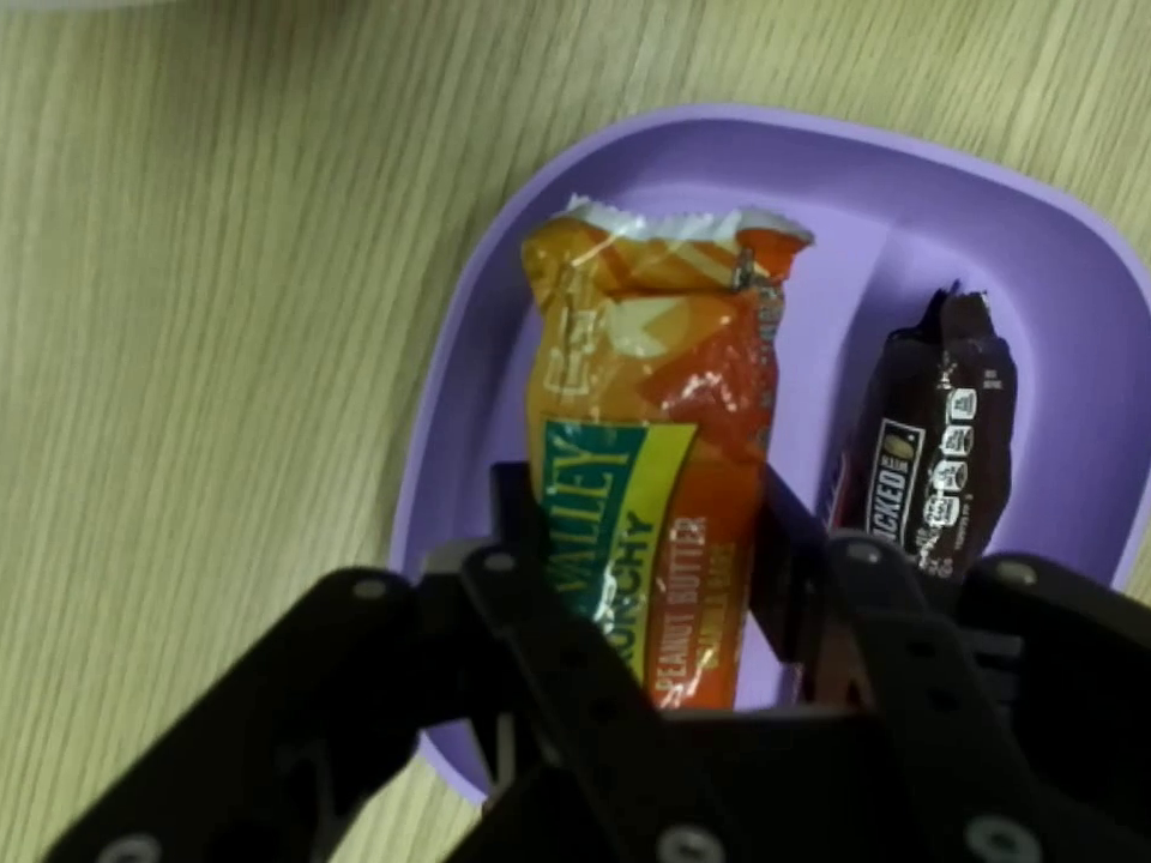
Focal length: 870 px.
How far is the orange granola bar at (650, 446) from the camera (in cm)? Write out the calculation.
Actual size ~ 3.9 cm
Endpoints: (527, 425), (761, 466)
Size in pixels = sqrt((761 - 527)**2 + (466 - 425)**2) = 238 px
Depth = focal length * actual size / size in pixels = 870 * 3.9 / 238 = 14.3 cm
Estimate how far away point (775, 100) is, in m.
0.217
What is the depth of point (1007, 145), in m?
0.226
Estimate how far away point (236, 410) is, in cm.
22.1
